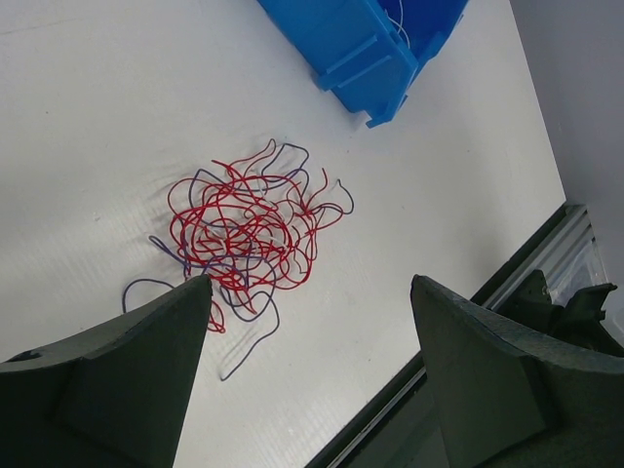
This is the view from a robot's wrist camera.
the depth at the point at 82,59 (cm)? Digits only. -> 28.6
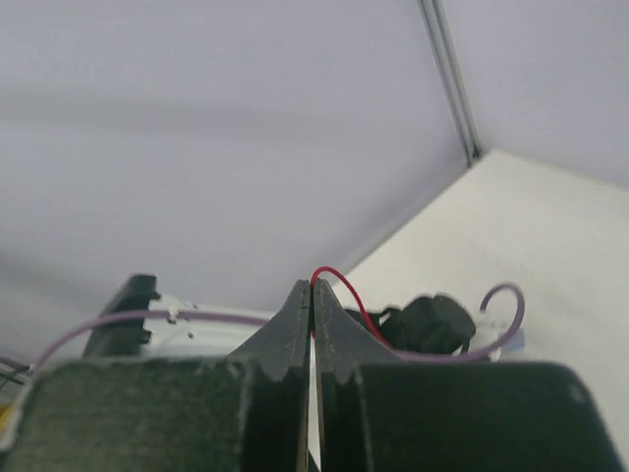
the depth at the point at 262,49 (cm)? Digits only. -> 63.3
